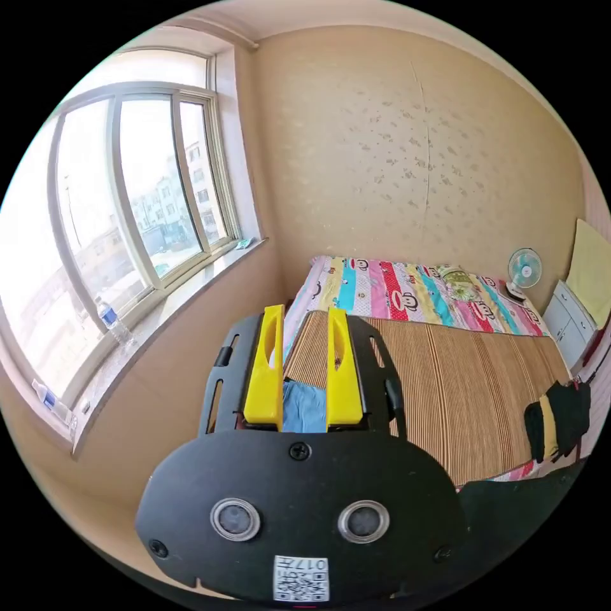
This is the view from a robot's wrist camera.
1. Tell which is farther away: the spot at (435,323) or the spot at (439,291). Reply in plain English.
It would be the spot at (439,291).
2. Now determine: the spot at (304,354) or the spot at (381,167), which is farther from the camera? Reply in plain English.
The spot at (381,167) is more distant.
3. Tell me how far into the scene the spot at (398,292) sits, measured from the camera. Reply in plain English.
Roughly 45.5 inches from the viewpoint.
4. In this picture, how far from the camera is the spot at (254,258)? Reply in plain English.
Roughly 54.4 inches from the viewpoint.
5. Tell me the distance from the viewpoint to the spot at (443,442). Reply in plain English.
Maybe 17.1 inches.
